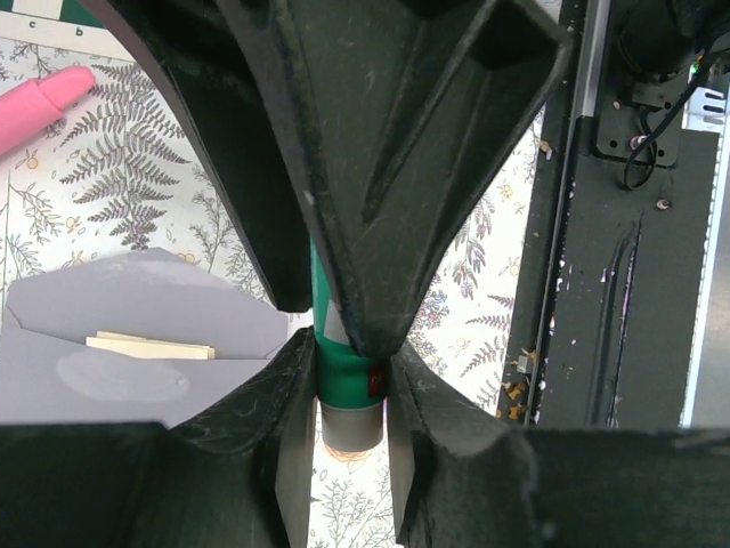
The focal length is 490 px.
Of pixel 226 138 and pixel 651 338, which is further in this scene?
pixel 651 338

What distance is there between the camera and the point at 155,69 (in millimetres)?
118

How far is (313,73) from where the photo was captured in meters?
0.082

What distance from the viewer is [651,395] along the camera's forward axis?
398 mm

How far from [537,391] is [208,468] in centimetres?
39.5

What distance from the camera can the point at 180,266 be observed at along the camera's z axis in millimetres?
384

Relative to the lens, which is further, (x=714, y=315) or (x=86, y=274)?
(x=714, y=315)

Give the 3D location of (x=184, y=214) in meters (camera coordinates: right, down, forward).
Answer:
(-0.143, -0.047, 0.387)

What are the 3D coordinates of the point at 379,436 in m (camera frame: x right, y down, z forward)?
(0.004, 0.045, 0.134)

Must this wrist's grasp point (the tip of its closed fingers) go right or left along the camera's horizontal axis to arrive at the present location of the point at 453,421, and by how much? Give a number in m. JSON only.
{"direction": "right", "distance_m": 0.018}

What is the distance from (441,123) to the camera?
0.343 ft

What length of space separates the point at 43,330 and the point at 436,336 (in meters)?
0.308

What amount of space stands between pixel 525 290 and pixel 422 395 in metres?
0.337

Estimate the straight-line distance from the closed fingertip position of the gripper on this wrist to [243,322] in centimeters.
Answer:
25.4

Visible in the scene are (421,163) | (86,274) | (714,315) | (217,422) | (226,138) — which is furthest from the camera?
(714,315)

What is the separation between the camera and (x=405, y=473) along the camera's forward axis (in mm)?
94

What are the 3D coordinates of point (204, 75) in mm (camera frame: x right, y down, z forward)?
(-39, -49, 120)

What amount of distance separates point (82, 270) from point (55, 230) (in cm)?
3.9

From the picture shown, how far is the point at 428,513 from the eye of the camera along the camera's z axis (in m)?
0.065

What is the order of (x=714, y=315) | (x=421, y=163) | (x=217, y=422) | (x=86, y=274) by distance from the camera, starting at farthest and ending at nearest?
(x=714, y=315), (x=86, y=274), (x=421, y=163), (x=217, y=422)

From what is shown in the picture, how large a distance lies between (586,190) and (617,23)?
14.0 centimetres

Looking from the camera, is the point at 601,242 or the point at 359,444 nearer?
the point at 359,444

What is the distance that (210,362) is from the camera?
0.380 meters

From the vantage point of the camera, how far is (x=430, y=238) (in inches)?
4.36

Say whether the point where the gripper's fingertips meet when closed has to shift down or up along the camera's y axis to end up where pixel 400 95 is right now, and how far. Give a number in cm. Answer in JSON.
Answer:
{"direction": "up", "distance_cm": 5.5}

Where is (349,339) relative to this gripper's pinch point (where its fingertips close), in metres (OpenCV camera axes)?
(0.000, -0.006, -0.038)
